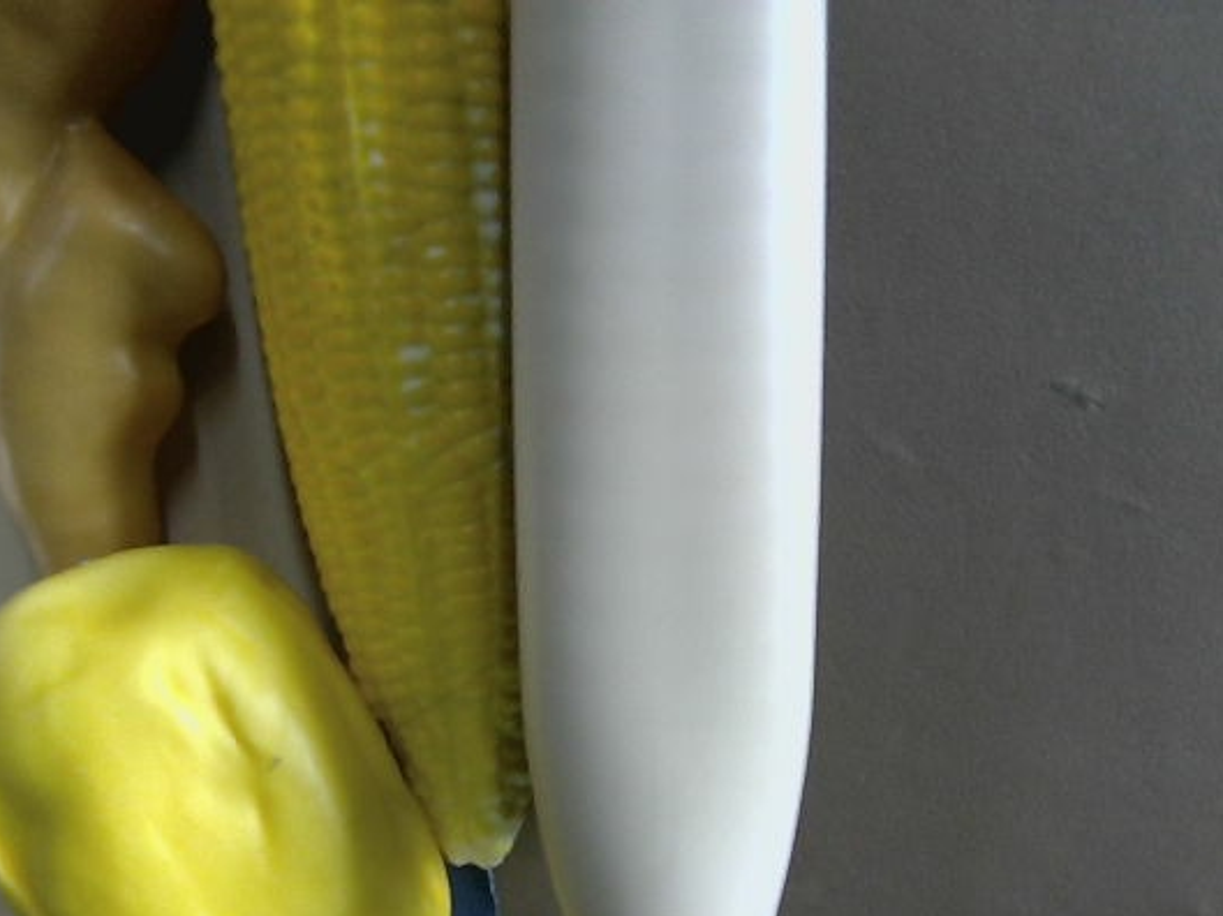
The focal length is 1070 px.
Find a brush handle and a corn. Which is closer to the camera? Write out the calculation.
Brush handle: pixel (669, 116), depth: about 10.5 cm
Corn: pixel (366, 105), depth: about 12.9 cm
Comparison: 10.5 < 12.9
Closer to the camera: brush handle
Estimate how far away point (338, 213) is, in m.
0.133
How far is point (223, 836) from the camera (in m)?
0.133
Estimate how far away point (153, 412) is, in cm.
17.3
